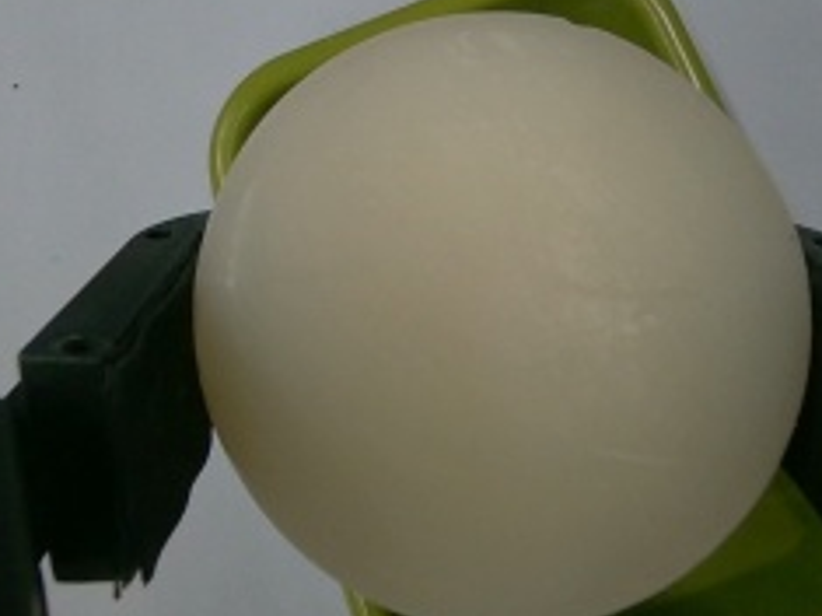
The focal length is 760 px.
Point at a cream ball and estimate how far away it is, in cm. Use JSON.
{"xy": [501, 281], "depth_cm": 7.0}
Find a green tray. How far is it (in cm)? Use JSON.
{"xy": [778, 579], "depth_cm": 13.1}
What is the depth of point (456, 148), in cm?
7.2
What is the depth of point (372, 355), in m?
0.071
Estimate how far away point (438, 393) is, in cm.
7.0
